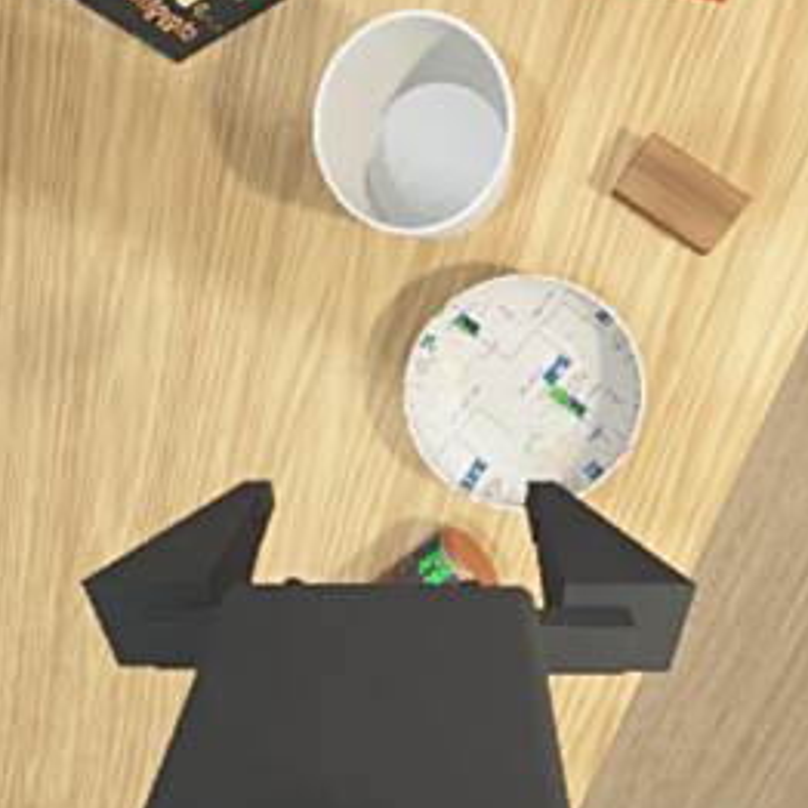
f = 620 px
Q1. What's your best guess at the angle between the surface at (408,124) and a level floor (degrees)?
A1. 0

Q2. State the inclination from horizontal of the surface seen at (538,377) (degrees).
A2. 0

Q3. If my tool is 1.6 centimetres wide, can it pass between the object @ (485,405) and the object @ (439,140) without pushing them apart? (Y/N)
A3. Y

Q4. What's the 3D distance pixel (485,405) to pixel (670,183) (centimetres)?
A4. 15.1

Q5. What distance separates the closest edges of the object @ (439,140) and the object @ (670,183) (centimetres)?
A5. 5.3

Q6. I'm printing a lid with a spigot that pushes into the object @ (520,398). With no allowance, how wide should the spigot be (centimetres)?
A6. 12.6

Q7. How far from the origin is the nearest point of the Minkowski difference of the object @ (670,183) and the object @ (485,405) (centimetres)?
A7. 5.0

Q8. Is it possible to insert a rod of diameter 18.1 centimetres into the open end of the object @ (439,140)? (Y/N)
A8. N

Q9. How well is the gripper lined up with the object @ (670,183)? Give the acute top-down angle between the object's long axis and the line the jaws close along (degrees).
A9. 33

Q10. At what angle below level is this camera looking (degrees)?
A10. 75

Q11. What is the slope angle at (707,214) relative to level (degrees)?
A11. 0

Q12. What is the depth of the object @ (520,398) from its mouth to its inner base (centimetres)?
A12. 3.2

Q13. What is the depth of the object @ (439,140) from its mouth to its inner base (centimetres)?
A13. 7.8

